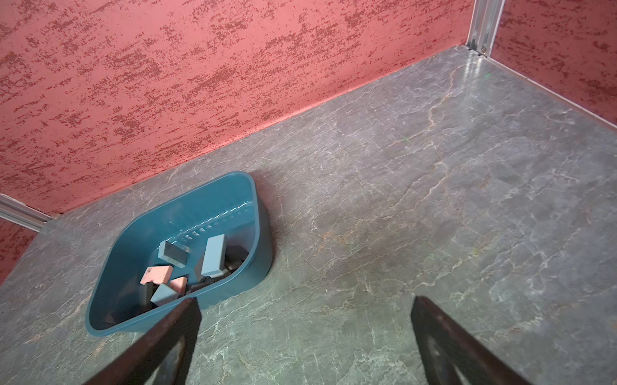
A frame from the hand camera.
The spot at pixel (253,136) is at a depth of 497 mm.
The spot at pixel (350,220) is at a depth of 298 mm.
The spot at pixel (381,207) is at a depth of 293 mm.
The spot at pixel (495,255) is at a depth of 221 mm.
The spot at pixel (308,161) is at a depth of 393 mm.
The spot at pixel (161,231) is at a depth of 371 mm.
